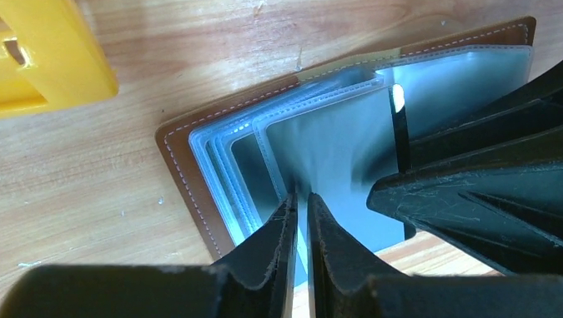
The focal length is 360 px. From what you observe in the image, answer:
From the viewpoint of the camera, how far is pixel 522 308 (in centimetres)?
3.0

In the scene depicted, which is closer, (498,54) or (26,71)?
(26,71)

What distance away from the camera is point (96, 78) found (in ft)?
0.28

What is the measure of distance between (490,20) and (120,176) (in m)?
0.17

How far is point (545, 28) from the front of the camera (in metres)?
0.17

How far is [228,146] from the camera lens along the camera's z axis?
0.449 feet

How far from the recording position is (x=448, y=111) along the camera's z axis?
0.14 metres

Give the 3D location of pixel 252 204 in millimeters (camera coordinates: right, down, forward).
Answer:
(-12, 19, 150)

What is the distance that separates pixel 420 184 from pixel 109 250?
12.5cm

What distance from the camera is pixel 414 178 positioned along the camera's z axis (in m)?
0.13

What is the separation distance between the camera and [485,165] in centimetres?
11.7

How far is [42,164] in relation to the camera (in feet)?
0.42

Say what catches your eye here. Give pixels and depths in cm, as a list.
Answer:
- yellow bin (36, 46): 6.8 cm

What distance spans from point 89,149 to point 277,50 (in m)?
0.07

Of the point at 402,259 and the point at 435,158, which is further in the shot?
the point at 402,259

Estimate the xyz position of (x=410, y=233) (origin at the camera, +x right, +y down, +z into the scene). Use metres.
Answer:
(0.063, 0.036, 0.172)

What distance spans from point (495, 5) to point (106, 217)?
0.19 meters

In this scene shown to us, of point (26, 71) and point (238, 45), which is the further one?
point (238, 45)
